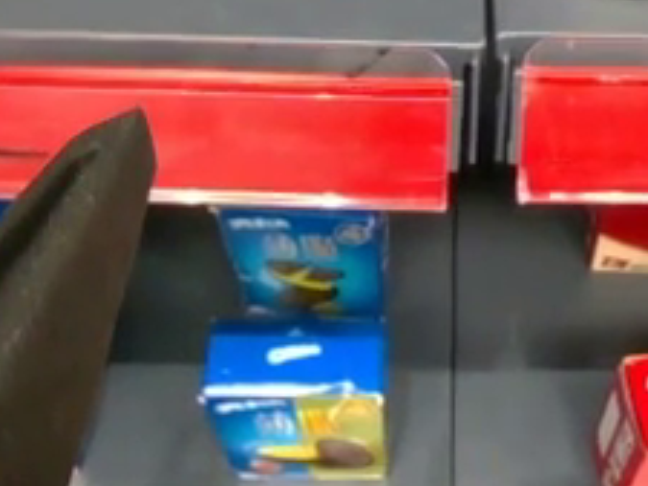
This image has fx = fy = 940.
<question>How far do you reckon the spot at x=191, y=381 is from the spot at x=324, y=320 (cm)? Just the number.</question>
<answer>13.4</answer>
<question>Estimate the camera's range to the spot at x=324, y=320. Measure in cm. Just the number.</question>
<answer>48.7</answer>
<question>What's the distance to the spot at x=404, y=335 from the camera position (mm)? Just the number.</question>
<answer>608</answer>
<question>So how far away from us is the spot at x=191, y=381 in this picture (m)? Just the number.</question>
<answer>0.588</answer>
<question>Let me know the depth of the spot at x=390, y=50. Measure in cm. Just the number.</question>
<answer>24.5</answer>
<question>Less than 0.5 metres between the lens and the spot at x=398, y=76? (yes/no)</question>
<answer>Yes.</answer>
